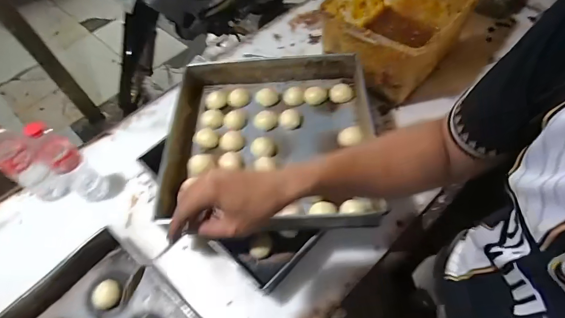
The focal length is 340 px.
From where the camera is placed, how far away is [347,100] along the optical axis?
80.0cm

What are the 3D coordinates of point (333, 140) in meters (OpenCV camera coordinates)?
(0.116, -0.041, 0.764)

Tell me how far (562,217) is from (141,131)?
90.8cm

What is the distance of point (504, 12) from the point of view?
1.015 m

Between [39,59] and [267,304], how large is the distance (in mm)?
2041

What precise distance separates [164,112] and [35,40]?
57.11 inches

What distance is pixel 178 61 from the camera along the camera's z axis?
2574 mm

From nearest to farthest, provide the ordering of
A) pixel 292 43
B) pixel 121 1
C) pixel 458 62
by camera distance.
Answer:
pixel 458 62
pixel 292 43
pixel 121 1

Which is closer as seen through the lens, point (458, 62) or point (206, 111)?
point (206, 111)

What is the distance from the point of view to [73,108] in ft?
8.055

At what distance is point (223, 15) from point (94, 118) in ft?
3.655

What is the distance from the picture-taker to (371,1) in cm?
98.5

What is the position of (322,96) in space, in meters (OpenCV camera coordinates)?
(0.096, -0.150, 0.815)

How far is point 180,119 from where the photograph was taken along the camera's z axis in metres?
0.737

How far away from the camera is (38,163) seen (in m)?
0.716

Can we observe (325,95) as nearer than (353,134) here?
No

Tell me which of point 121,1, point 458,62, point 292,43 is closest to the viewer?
point 458,62

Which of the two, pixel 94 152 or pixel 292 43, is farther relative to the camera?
pixel 292 43

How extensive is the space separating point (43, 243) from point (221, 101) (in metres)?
0.516

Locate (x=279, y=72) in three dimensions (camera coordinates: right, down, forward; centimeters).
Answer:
(-0.8, -21.2, 82.8)

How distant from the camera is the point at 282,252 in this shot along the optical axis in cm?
68.4

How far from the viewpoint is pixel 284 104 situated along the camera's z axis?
2.637 ft

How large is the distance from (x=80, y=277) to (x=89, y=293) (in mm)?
48
